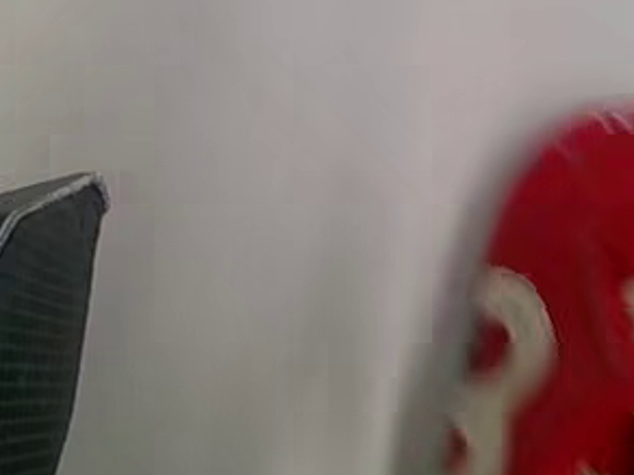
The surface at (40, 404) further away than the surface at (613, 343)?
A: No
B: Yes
A
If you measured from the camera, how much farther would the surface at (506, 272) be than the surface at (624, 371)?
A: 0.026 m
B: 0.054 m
A
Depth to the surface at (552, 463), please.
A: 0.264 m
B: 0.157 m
B
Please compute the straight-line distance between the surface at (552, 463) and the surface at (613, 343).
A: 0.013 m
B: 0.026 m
B
